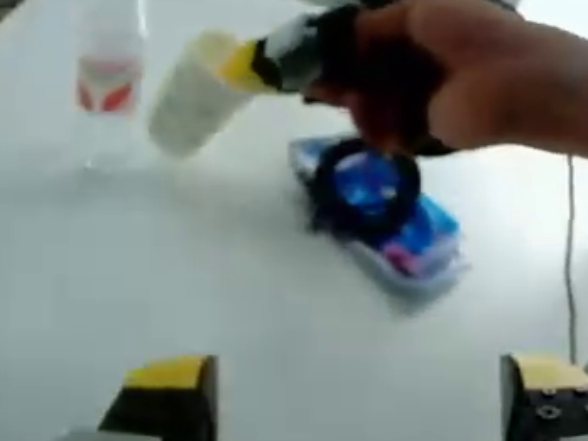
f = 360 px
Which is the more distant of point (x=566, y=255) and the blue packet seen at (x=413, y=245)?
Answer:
point (x=566, y=255)
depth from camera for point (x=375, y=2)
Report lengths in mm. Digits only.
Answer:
172
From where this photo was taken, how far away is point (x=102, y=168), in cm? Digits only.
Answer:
28.1
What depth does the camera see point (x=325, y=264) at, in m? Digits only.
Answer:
0.297
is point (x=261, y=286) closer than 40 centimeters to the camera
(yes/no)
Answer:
yes
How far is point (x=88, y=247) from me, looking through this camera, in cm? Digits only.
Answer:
23.0
